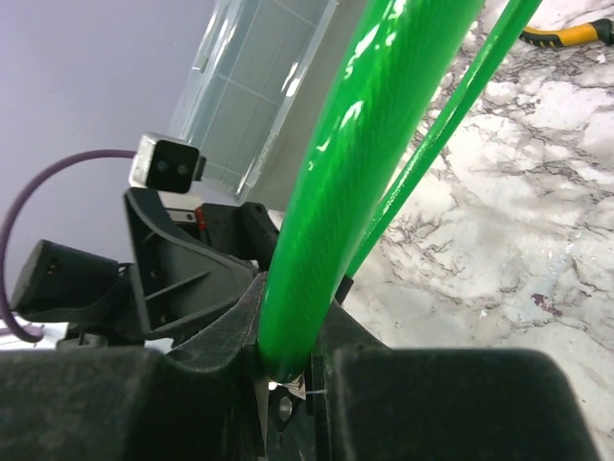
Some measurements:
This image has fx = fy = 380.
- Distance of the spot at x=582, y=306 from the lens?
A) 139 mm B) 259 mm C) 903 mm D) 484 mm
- B
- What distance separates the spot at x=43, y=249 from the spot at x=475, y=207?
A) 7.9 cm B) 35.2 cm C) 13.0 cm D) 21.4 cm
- B
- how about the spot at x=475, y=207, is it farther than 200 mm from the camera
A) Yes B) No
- A
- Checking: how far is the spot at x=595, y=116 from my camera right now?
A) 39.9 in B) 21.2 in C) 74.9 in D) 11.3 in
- D
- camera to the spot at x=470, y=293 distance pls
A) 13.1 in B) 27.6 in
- A
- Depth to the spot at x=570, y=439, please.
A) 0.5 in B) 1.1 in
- B
